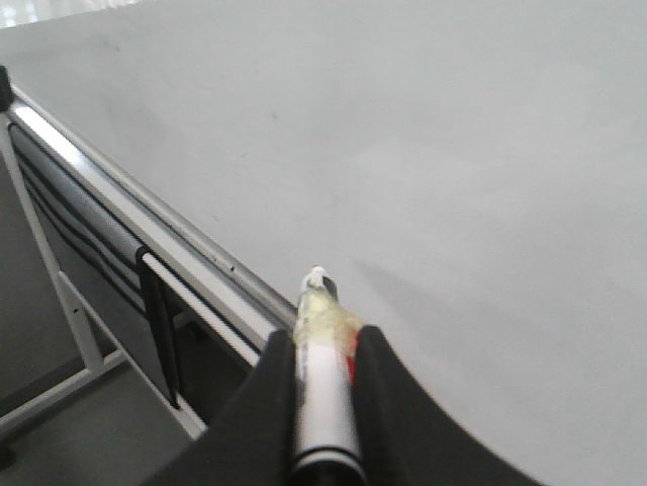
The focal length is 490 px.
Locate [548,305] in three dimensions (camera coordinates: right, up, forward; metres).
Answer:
(0.082, -0.027, 0.185)

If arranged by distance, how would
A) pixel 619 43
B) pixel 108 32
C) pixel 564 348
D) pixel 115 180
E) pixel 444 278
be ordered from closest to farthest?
pixel 619 43 → pixel 564 348 → pixel 444 278 → pixel 108 32 → pixel 115 180

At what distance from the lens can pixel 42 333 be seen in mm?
1050

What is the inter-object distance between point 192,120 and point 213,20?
7.7 cm

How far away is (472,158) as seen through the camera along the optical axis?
18.3 centimetres

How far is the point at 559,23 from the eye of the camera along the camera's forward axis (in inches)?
5.71

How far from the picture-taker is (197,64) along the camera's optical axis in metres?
0.292

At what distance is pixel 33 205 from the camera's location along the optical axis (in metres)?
0.828

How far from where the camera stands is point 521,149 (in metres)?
0.168

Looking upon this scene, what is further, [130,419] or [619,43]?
[130,419]

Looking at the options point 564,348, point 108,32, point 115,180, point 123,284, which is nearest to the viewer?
point 564,348

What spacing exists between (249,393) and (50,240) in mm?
912

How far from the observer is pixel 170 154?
0.370m

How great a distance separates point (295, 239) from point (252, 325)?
119 mm

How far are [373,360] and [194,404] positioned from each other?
0.645 m

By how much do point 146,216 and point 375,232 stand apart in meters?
0.317

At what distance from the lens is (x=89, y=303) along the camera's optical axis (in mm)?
852

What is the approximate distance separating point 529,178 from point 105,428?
4.098 ft

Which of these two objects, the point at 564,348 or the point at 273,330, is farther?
the point at 273,330

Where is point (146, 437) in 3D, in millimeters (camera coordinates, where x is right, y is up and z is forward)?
(-419, -473, 1152)

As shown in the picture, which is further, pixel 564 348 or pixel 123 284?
pixel 123 284

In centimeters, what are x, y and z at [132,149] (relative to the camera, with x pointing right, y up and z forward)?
(-16.5, 7.0, 42.2)

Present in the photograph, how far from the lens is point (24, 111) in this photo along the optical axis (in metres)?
0.621
